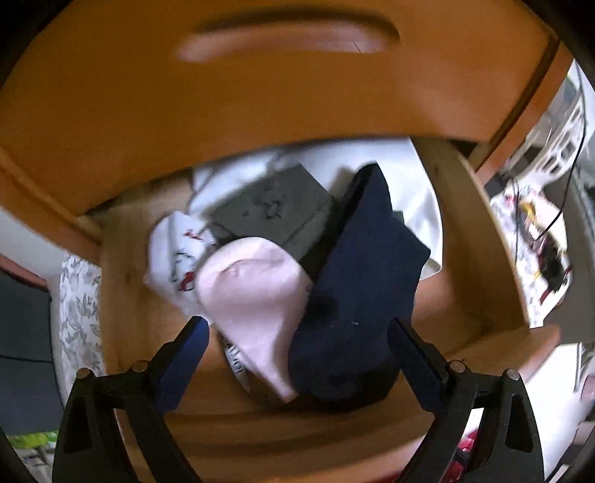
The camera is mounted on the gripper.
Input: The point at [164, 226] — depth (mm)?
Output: I'd say 186 millimetres.
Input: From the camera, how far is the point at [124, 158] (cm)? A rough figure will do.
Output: Close to 11 centimetres.
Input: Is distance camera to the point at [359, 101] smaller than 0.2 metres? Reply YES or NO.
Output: YES
